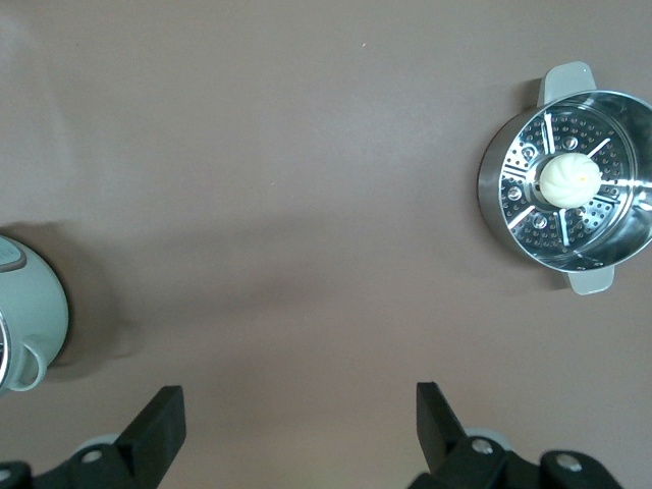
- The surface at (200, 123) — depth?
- Its depth is about 22.6 in.
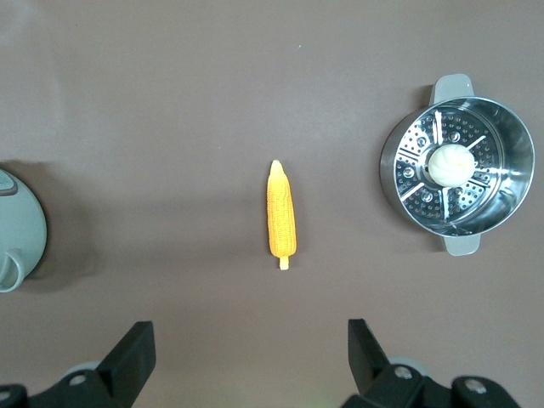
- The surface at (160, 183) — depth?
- Its depth is about 24.9 in.
